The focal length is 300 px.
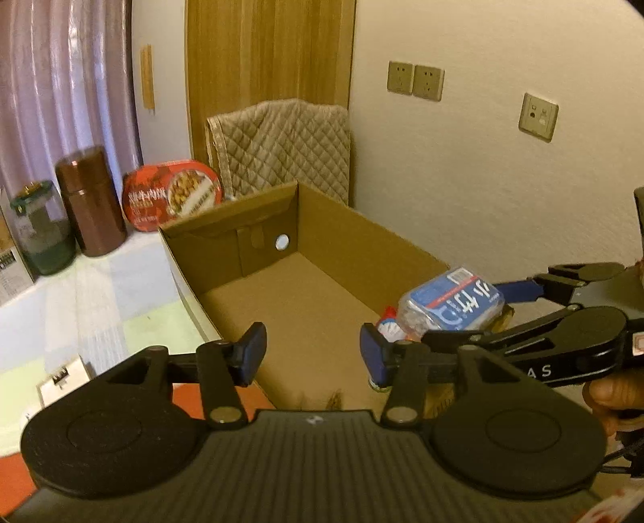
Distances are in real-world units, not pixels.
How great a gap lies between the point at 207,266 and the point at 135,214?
255 millimetres

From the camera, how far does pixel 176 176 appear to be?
1.668ft

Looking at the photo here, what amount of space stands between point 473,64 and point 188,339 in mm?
783

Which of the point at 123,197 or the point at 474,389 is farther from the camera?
the point at 123,197

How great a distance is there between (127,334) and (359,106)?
83.6 centimetres

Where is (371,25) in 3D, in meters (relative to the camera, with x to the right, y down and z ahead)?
(0.161, -0.654, 0.661)

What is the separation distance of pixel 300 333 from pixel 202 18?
640 millimetres

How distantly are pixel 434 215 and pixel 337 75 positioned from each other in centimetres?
49.2

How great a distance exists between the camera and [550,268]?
19.0cm

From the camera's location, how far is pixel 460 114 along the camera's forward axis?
610 mm

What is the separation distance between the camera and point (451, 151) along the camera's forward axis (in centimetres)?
67.1

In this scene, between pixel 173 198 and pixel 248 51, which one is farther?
pixel 248 51

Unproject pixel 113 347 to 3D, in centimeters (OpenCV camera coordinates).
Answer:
(-26.7, 12.2, 32.2)

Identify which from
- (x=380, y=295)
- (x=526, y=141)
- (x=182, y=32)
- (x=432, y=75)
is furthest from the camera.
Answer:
(x=432, y=75)

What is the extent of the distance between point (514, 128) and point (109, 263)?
87.1 cm

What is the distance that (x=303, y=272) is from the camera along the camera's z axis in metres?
0.462

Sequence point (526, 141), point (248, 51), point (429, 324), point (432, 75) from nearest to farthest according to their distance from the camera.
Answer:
1. point (429, 324)
2. point (526, 141)
3. point (248, 51)
4. point (432, 75)

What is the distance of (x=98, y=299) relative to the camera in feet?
1.266

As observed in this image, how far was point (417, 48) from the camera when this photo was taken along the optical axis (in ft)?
1.986

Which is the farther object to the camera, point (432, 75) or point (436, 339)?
point (432, 75)

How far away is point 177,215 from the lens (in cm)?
53.7

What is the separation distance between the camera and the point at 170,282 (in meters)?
0.431

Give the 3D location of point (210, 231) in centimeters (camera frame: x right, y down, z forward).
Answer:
(-13.3, -3.1, 36.9)
